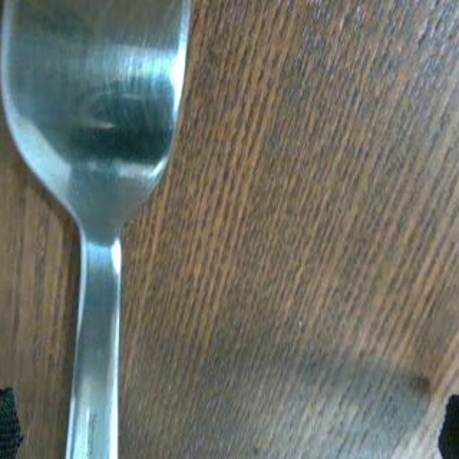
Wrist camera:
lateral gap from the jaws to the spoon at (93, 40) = 22 mm left
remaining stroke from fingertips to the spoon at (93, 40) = 12 mm
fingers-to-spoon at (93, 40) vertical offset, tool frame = 70 mm up
